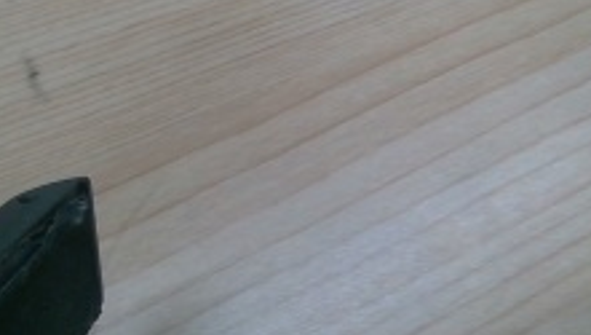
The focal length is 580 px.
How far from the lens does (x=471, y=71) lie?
0.517 feet

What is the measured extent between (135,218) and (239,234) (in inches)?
0.99

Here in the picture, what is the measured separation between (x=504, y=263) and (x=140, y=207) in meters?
0.086

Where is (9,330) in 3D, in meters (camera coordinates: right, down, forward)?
(-0.034, 0.019, 0.068)

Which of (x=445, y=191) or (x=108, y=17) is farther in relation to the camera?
(x=108, y=17)

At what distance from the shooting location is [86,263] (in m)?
0.088

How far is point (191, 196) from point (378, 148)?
4.8cm

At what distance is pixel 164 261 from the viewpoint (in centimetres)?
13.3

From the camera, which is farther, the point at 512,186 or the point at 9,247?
the point at 512,186

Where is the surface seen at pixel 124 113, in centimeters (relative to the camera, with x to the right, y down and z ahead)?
(-4.5, -1.4, 15.1)

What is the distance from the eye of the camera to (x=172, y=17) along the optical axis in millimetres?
165

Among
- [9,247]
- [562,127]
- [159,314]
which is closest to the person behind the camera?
[9,247]

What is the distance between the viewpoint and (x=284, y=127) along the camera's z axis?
149 millimetres

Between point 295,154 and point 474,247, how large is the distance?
0.048 m

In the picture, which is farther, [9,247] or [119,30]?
[119,30]

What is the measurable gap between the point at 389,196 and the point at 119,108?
0.073m

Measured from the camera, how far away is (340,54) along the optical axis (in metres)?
0.160

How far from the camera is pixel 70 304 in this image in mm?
83

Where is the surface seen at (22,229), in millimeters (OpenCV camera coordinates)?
(-35, 8, 73)

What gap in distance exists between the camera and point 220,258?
133 millimetres

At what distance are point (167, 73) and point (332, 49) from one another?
0.046 metres

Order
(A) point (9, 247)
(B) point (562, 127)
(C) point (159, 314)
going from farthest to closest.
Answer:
(B) point (562, 127) → (C) point (159, 314) → (A) point (9, 247)

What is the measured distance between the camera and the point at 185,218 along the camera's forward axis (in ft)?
0.451
